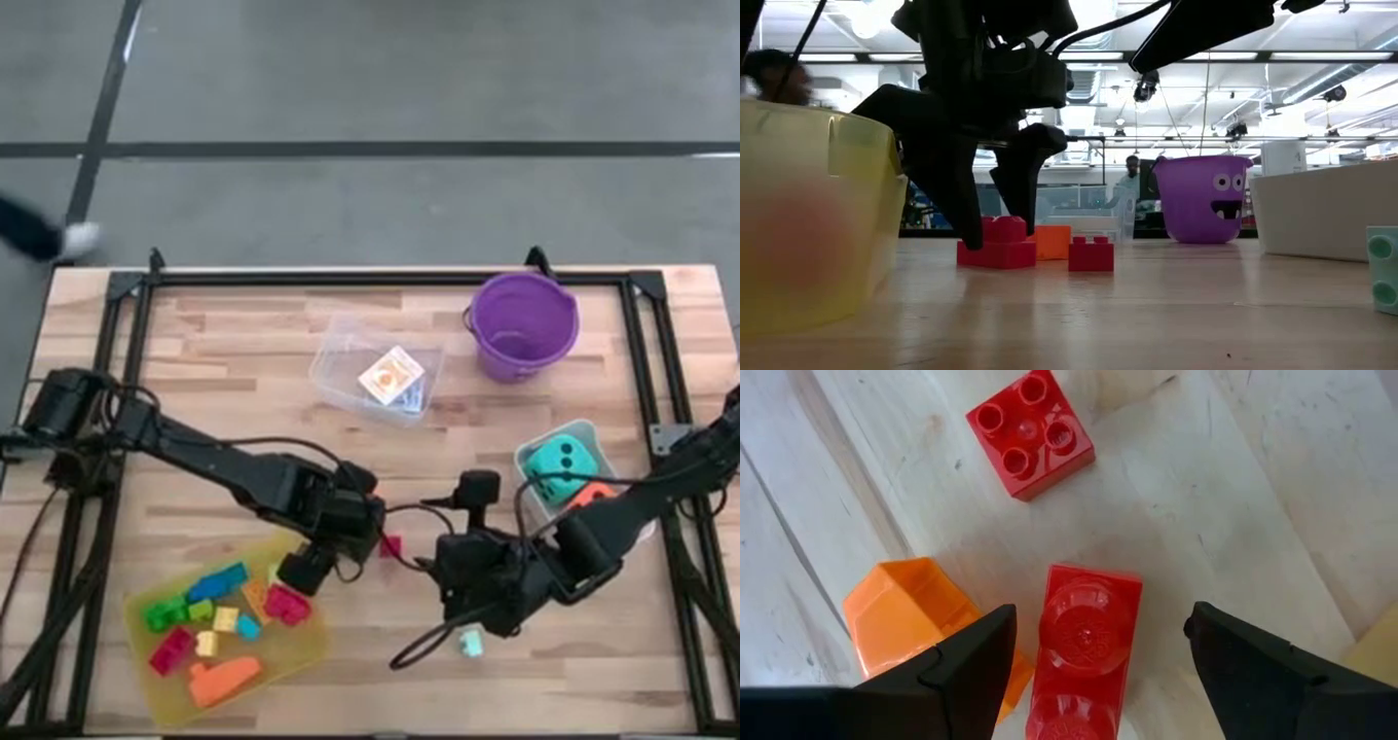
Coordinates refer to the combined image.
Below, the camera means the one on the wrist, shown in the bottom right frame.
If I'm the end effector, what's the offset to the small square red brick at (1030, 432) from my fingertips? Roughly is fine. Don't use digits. one inch left, two inches up and one inch forward
